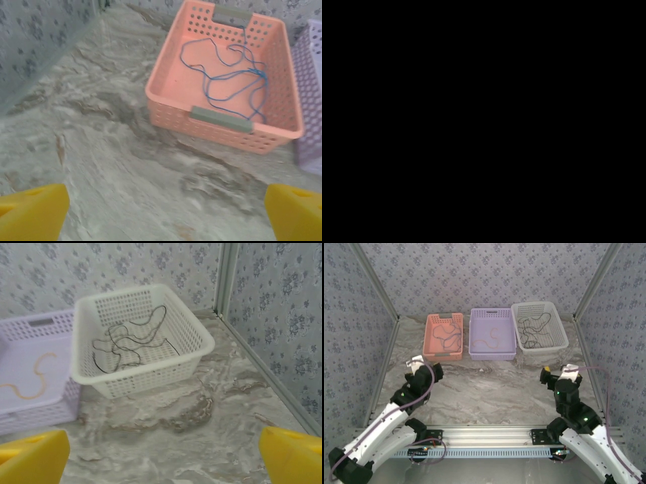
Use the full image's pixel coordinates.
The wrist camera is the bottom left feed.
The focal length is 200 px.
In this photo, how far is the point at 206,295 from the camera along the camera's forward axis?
67.2cm

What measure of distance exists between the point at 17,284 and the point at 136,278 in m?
0.326

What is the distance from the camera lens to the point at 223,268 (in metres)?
0.604

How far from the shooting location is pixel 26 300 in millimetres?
567

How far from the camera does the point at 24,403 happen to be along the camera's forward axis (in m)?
0.418

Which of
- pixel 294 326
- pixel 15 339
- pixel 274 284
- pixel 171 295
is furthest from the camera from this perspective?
pixel 15 339

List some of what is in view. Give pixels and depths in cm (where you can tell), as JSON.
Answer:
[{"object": "white basket", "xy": [146, 376]}, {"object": "purple basket", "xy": [45, 321], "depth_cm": 55.6}]

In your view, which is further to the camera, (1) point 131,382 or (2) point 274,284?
(2) point 274,284

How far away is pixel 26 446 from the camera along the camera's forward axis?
2.91 inches

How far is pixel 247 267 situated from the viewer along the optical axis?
0.532 meters

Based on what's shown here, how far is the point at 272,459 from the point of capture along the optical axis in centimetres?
8.5

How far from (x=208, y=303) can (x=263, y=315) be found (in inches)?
9.17

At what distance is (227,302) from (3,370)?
68.8 centimetres

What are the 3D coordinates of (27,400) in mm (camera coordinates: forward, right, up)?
(424, -292, -80)

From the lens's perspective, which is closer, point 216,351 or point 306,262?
point 306,262

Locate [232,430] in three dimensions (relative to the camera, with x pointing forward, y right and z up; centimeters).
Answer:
(34.8, 12.6, -11.8)

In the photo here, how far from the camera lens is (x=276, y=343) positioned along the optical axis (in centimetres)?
47.4

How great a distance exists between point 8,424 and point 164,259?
0.546 meters
